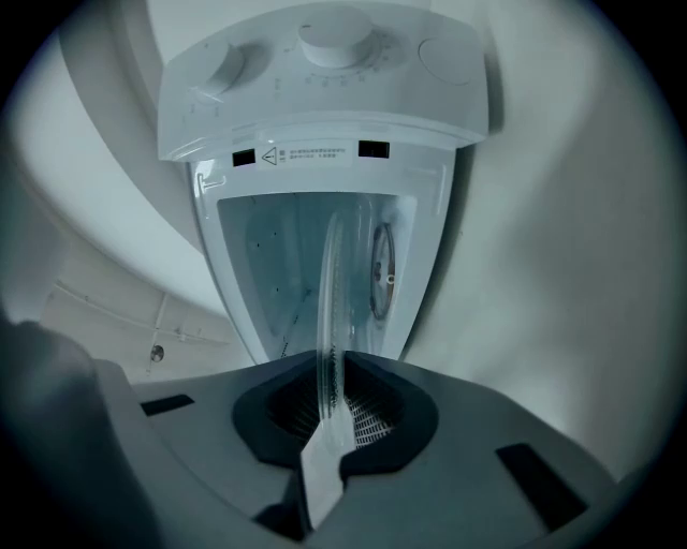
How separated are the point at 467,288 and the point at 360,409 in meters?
0.114

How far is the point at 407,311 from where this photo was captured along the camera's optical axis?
170mm

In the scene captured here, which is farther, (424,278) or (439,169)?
(424,278)

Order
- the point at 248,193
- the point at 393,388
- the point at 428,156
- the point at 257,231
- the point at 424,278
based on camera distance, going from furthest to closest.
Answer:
the point at 257,231, the point at 424,278, the point at 248,193, the point at 428,156, the point at 393,388

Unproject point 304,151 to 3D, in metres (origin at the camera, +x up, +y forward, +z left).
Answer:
(0.083, 0.093, 0.027)

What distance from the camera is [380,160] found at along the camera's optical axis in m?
0.095

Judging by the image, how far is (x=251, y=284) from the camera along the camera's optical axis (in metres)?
0.198

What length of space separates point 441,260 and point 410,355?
0.440ft

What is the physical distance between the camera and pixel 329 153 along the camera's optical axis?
0.096 m

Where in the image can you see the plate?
(330, 301)

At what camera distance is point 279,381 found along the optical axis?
68 mm

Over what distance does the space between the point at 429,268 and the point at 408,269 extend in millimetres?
21

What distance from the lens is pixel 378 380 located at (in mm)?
76

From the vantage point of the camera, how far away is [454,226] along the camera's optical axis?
12.2 centimetres

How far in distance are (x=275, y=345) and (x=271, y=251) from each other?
166 mm

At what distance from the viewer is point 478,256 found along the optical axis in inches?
3.77

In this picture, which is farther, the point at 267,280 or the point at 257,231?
the point at 267,280

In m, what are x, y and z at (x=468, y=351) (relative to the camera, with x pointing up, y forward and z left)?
(-0.058, 0.096, -0.091)

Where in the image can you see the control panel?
(323, 64)
